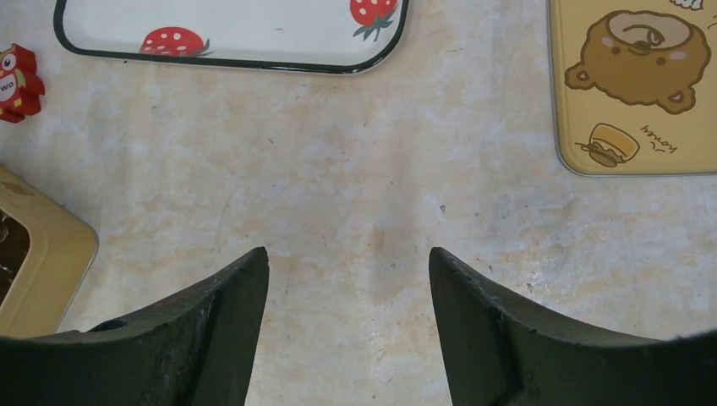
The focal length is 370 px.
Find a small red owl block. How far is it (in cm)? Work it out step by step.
Pixel: (21, 84)
Edges: (22, 47), (22, 119)
Size in the image = 119 - 47 = 72 px
Real size ≈ 7.3 cm
Distance = focal length × real size / size in the image = 370 × 7.3 / 72 = 37.5 cm
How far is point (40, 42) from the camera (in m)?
0.387
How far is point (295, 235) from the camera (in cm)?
30.5
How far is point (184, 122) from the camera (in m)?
0.340
